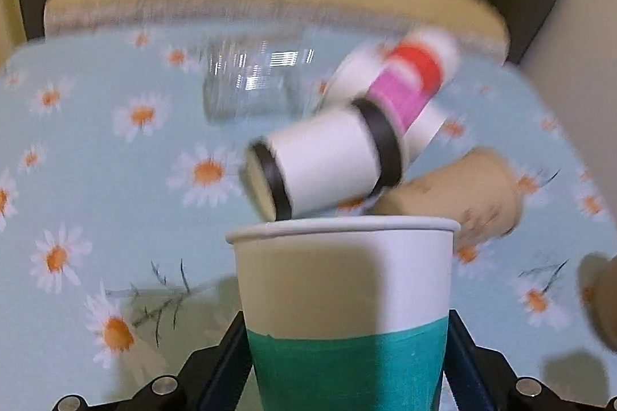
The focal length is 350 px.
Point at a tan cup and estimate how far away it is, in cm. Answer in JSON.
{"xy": [456, 196], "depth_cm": 21.2}
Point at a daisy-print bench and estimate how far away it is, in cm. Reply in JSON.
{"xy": [63, 190], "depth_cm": 20.3}
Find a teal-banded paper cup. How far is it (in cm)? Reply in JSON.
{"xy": [345, 361], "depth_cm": 7.8}
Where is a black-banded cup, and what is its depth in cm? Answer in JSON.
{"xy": [325, 168], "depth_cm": 20.6}
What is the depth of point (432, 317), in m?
0.09
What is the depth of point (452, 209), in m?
0.21
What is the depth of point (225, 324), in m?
0.19
